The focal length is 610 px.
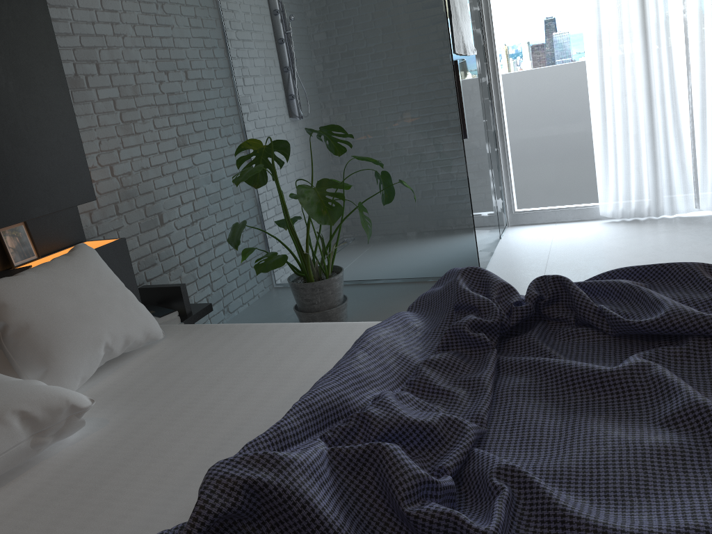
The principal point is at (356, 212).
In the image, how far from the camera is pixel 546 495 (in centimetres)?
94

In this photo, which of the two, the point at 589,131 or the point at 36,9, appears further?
the point at 589,131

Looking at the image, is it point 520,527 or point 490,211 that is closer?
point 520,527

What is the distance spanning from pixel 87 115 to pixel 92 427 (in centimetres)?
160

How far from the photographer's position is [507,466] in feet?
3.31

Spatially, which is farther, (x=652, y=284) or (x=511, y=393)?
(x=652, y=284)

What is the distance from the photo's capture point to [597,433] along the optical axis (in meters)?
1.10

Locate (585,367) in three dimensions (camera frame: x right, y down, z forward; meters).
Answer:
(0.47, 0.32, 1.25)

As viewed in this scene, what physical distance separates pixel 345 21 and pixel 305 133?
0.71 metres

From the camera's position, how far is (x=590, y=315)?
4.78 ft

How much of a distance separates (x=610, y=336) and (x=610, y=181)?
10.4ft

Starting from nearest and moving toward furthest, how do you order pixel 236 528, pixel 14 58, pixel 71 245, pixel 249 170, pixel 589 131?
pixel 236 528
pixel 14 58
pixel 71 245
pixel 249 170
pixel 589 131

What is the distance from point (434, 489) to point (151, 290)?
88.0 inches

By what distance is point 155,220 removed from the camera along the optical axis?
312 cm

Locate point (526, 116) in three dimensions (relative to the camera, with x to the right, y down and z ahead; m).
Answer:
(1.25, -0.71, 4.53)

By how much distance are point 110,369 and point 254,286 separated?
6.28 feet

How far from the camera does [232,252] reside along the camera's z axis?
12.3 ft

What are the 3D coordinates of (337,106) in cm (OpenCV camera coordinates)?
(-11, -63, 369)

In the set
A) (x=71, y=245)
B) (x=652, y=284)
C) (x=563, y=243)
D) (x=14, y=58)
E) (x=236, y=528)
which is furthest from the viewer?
(x=563, y=243)

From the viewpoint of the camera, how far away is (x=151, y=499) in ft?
4.21

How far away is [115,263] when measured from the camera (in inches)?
96.3

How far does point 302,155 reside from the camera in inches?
152

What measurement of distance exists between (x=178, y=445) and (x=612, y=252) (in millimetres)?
2981
